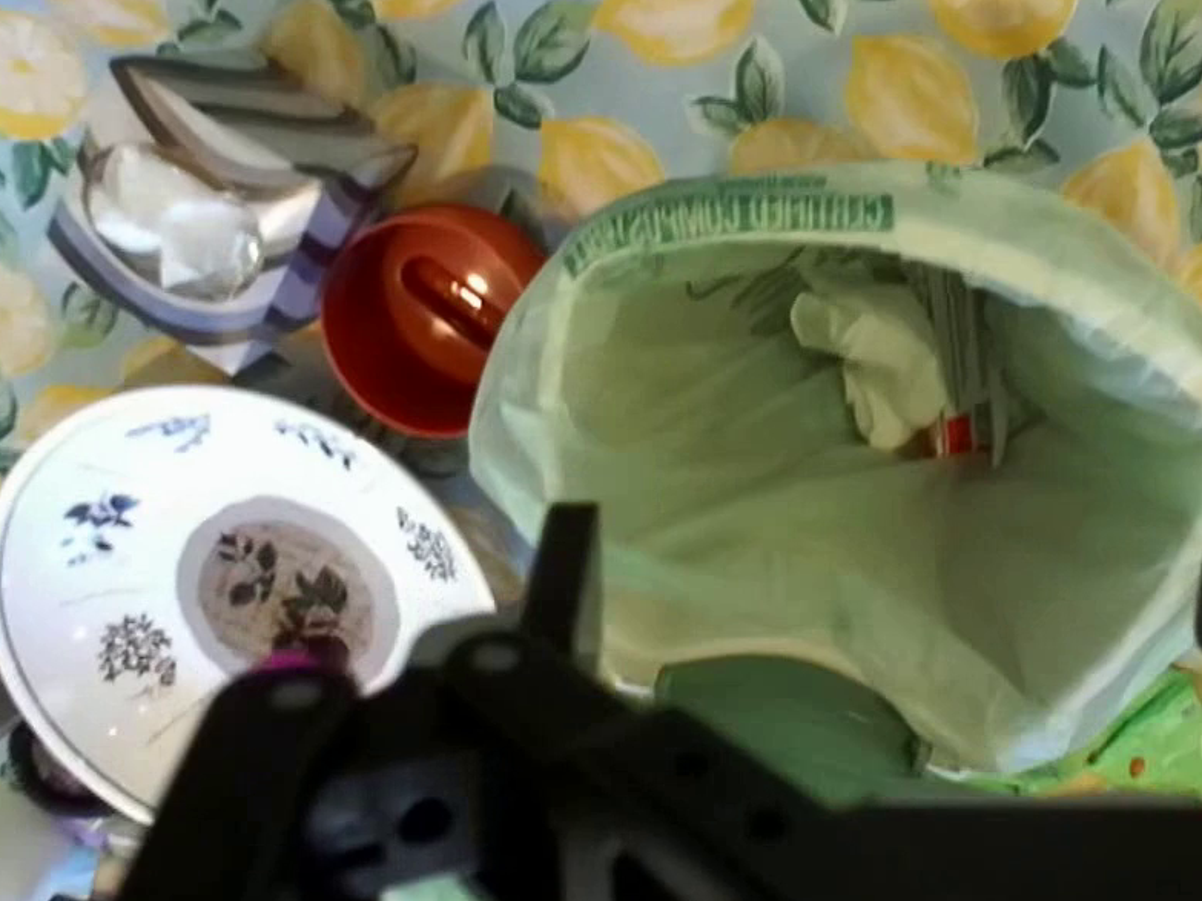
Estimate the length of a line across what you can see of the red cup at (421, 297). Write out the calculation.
Actual size ≈ 12.9 cm
Edge pixels: (369, 411), (463, 206)
Size in pixels = √((463 - 369)² + (411 - 206)²) = 226 px
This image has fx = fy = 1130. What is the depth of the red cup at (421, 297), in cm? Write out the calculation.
Depth = focal length · actual size / size in pixels = 1130 · 12.9 / 226 = 64.5 cm
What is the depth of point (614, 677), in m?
0.467
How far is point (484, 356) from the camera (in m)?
0.672
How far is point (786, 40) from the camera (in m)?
0.602
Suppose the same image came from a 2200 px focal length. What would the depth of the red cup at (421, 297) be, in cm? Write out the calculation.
Depth = focal length · actual size / size in pixels = 2200 · 12.9 / 226 = 125.6 cm
